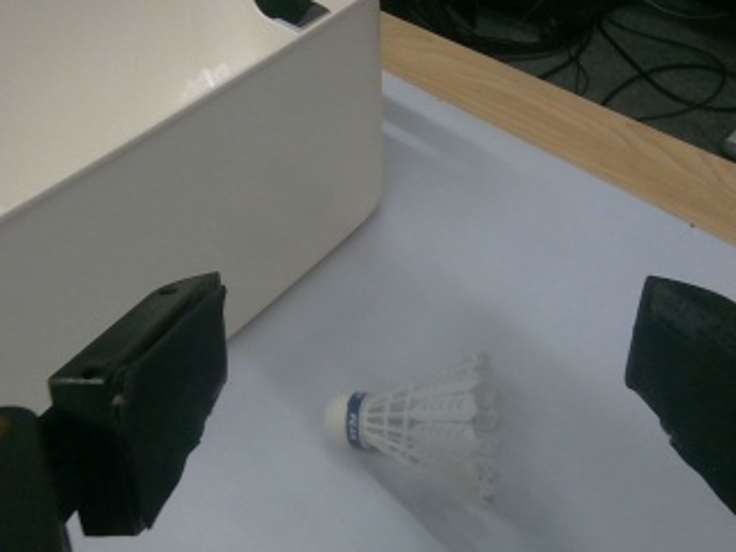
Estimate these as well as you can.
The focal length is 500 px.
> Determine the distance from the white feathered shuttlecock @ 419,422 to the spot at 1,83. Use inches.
Somewhere around 11.4 inches.
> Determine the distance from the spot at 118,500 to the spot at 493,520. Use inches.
Somewhere around 7.8 inches.
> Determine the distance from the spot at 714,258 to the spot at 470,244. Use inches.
Somewhere around 5.6 inches.
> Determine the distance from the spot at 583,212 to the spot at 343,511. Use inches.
Somewhere around 9.0 inches.
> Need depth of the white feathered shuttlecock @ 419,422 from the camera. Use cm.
Close to 20.6 centimetres.
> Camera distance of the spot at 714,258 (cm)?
Around 29.1 centimetres.
